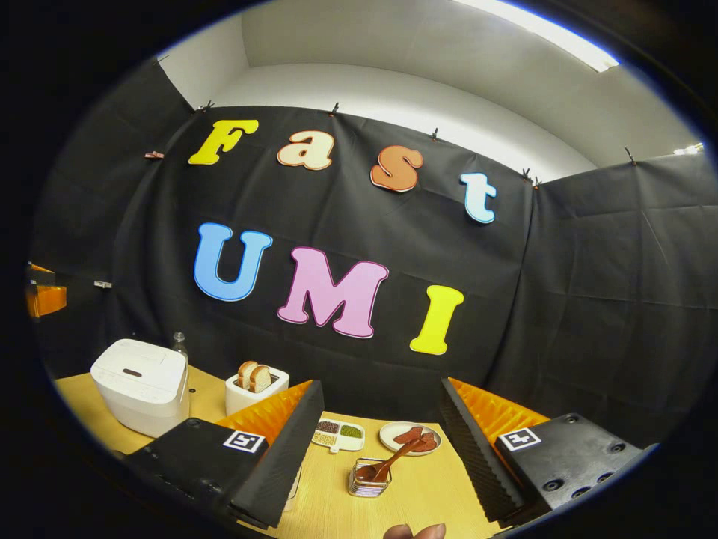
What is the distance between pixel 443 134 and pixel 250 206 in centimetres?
109.1

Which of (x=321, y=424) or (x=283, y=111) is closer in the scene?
(x=321, y=424)

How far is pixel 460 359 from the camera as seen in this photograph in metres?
0.85

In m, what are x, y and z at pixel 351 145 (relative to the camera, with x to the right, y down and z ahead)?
(-0.044, -0.626, 0.946)

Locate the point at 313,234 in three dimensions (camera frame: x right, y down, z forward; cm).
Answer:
(-16.8, -14.5, 87.5)

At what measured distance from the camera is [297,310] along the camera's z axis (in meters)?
0.84

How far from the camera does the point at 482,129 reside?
1164 mm

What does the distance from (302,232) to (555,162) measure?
1.85 meters

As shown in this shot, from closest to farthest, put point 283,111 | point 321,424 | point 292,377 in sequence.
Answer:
point 321,424, point 292,377, point 283,111

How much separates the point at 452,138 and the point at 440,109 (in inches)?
14.29

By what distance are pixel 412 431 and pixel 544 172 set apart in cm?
179.3

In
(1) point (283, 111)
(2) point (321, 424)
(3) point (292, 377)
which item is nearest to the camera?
(2) point (321, 424)

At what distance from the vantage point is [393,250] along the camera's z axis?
0.89 m

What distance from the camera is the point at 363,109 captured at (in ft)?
3.52

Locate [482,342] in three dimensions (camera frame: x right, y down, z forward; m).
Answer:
(0.504, 0.343, 0.861)

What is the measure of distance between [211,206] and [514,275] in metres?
1.34

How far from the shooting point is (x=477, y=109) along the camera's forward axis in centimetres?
123.1

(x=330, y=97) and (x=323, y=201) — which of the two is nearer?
(x=323, y=201)

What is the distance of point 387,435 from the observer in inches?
22.46

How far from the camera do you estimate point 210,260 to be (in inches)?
32.10

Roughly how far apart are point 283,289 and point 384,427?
2.096ft

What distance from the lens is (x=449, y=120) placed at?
1.17m
